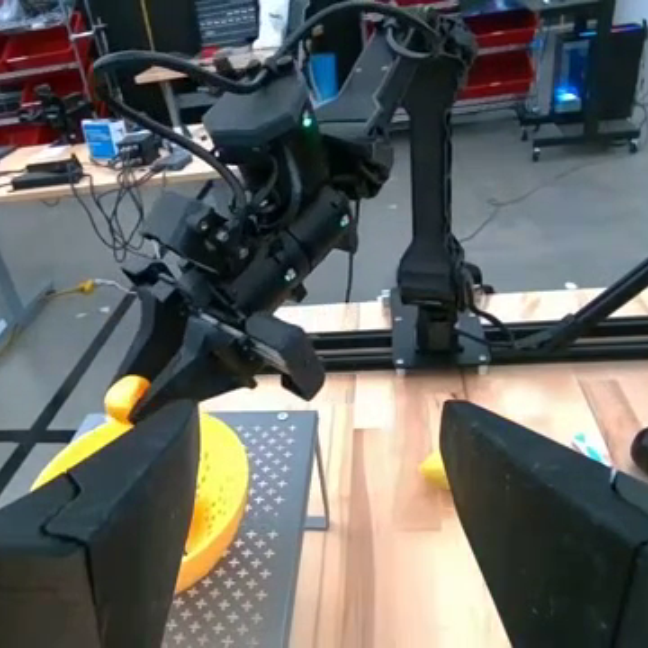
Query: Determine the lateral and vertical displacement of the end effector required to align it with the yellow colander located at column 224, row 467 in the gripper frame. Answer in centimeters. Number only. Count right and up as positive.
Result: (-4.2, -16.4)
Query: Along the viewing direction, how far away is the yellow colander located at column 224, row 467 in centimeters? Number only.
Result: 38.9
